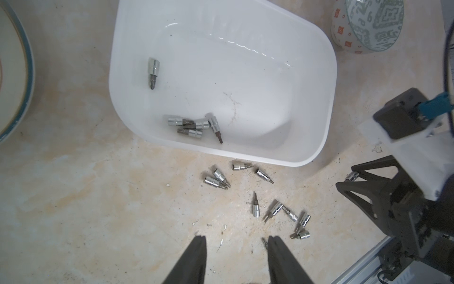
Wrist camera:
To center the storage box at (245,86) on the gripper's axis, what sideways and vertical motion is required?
right by 1 inch, then up by 2 inches
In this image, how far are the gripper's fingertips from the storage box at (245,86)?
8 inches
